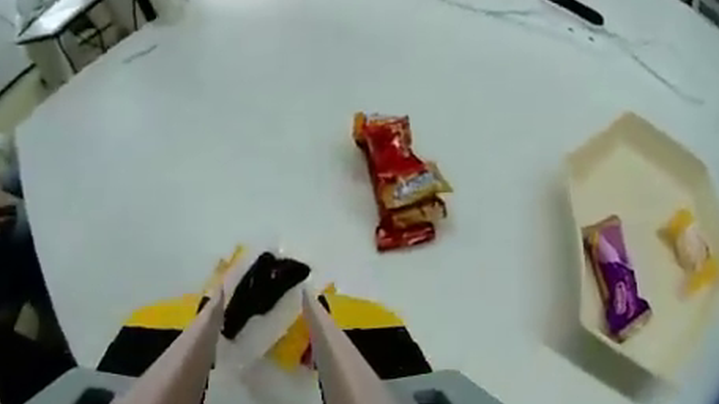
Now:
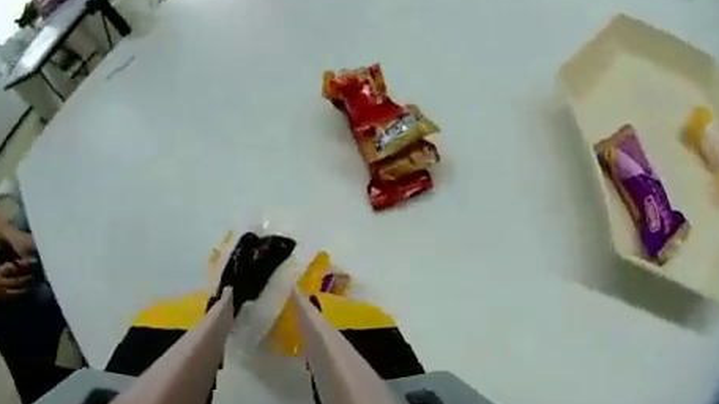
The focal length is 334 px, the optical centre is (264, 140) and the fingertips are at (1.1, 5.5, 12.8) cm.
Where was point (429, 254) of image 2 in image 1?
[422, 299]
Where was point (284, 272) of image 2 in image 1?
[296, 294]
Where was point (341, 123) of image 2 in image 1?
[360, 163]
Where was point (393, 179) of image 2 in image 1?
[403, 226]
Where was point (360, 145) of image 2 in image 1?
[377, 189]
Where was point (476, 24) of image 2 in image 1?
[499, 93]
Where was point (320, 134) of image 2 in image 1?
[338, 170]
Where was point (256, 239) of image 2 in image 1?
[273, 259]
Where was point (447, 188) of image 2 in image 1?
[447, 242]
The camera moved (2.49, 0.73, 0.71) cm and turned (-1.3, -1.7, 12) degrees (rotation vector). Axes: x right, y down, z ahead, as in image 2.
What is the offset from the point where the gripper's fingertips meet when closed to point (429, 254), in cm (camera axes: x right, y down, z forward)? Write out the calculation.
In image 1: (422, 299)
Lens distortion: too large to triangulate
Depth ≈ 15.1 cm
Right of the camera ≈ 8.6 cm
Down from the camera ≈ 5.9 cm
From the fingertips = (right, down, depth) - fingertips = (8.6, 5.9, 15.1) - (1.1, 5.5, 12.8) = (7.5, 0.4, 2.3) cm
Would the fingertips close on that exact spot? no
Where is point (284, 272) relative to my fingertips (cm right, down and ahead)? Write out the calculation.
In image 1: (296, 294)
Lens distortion: too large to triangulate
Depth ≈ 14.1 cm
Right of the camera ≈ 0.9 cm
Down from the camera ≈ 5.9 cm
From the fingertips = (right, down, depth) - fingertips = (0.9, 5.9, 14.1) - (1.1, 5.5, 12.8) = (-0.2, 0.4, 1.3) cm
Would the fingertips close on that exact spot? maybe
